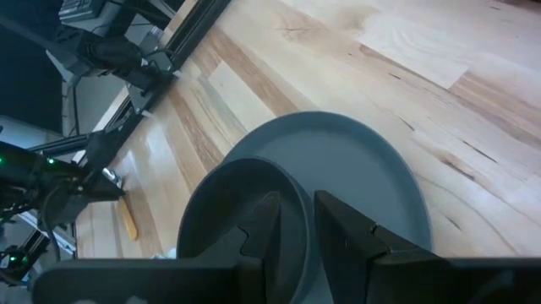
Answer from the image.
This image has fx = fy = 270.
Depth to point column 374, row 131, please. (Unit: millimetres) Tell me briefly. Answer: The depth is 262 millimeters.
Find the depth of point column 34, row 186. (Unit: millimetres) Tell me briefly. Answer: Looks like 401 millimeters.
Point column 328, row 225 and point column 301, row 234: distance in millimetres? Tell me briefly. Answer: About 176 millimeters.
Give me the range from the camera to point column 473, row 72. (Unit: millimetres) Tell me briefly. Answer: Depth: 243 millimeters.
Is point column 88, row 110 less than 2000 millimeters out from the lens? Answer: No
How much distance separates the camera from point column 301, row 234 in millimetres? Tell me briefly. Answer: Depth: 261 millimeters.
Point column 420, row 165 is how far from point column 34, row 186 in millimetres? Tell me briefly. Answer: 507 millimeters
